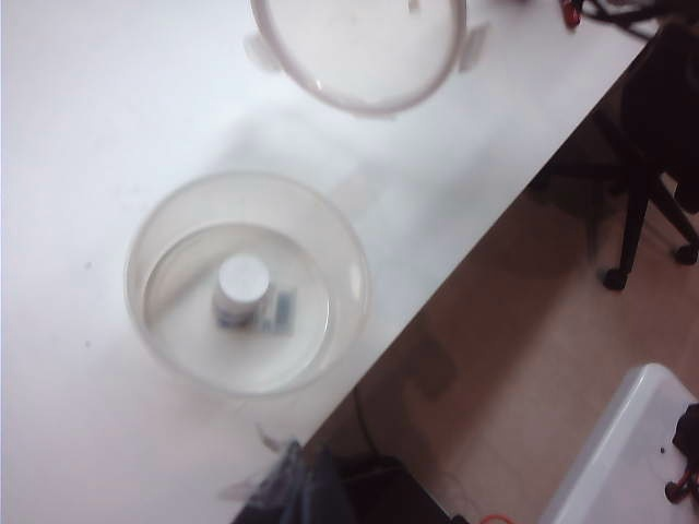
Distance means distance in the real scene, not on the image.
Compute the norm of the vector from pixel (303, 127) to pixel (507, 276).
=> ~1.14 m
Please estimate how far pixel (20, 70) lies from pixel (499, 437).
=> I'd say 1.25 m.
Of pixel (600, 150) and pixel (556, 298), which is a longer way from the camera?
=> The more distant is pixel (600, 150).
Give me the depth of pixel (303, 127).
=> About 0.45 m from the camera.
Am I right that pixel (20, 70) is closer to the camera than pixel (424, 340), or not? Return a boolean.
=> True
